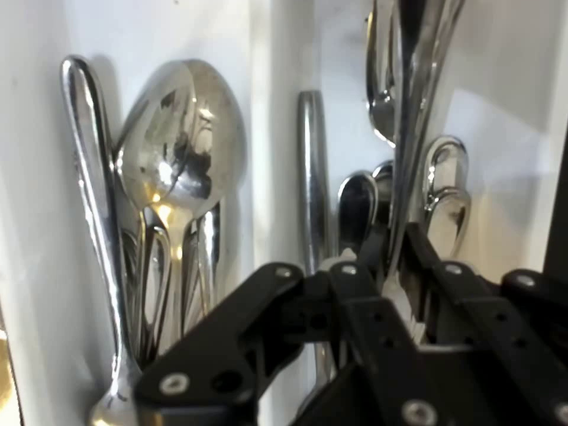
The point at [63, 123] — depth?

182 mm

So how far away from us is the single straight handle at [313, 171] in this picture? Answer 'unknown' if you can't see it.

185 mm

From this vantage point, how far off is the point at [88, 368]?

205 mm

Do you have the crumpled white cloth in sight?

No

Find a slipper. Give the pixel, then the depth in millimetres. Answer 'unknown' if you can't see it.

unknown

